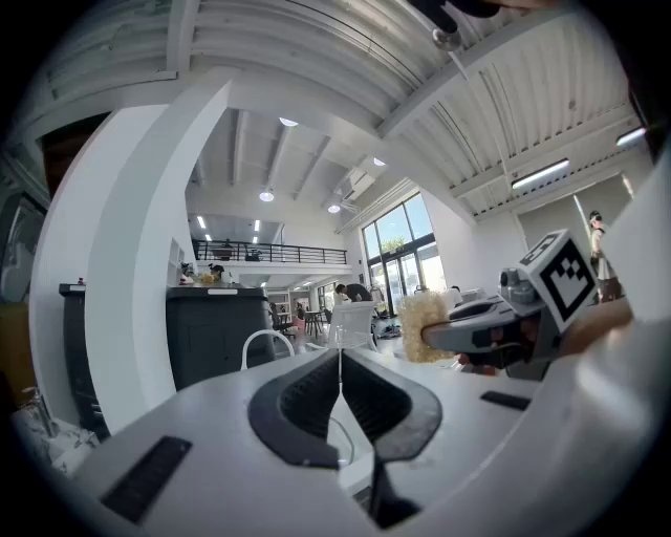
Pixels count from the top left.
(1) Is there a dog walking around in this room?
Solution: No, there isn't one.
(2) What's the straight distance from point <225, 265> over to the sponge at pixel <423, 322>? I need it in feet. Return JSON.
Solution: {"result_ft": 21.5}
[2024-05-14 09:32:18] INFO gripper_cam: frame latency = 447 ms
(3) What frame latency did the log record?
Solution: 447 ms
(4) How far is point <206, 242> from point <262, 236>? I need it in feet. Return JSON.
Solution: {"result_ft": 7.5}
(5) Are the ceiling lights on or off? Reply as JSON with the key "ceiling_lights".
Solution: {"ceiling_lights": "on"}
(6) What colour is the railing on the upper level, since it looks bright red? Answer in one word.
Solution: Black
